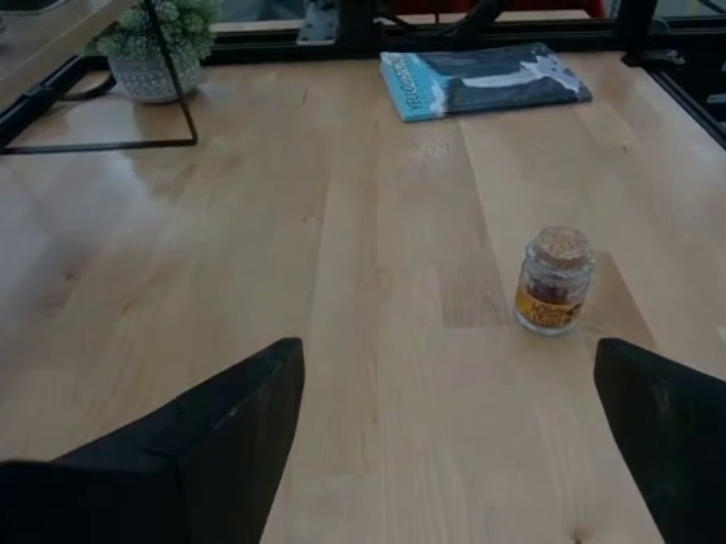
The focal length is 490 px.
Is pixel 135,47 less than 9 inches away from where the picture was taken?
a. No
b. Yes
a. No
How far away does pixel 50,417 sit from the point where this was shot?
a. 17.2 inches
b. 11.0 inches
b. 11.0 inches
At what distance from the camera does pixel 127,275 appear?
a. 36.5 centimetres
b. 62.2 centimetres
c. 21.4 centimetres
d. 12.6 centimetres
a. 36.5 centimetres
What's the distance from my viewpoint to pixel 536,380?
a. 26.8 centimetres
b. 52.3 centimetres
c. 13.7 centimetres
a. 26.8 centimetres
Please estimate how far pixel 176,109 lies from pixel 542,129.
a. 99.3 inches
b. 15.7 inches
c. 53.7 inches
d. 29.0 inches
b. 15.7 inches
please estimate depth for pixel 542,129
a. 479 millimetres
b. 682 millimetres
a. 479 millimetres
